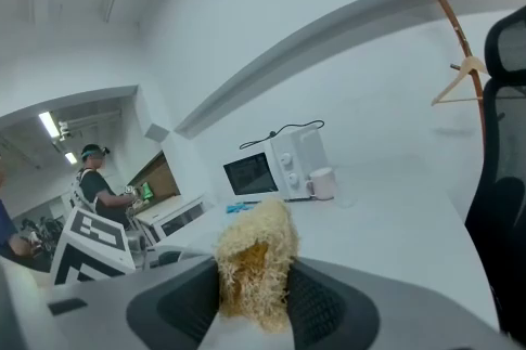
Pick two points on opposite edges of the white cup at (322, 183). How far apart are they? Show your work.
Physical span ≈ 9.8 cm
Edge pixels: (306, 183), (335, 183)
Span in the image = 335 - 306 = 29 px
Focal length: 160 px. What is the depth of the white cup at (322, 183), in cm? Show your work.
Depth = focal length × physical span / span in the image = 160 × 9.8 / 29 = 54.1 cm
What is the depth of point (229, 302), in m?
0.088
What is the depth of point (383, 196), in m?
0.391
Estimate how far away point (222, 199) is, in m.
1.759
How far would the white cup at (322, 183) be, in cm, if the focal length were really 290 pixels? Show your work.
Depth = focal length × physical span / span in the image = 290 × 9.8 / 29 = 98.0 cm
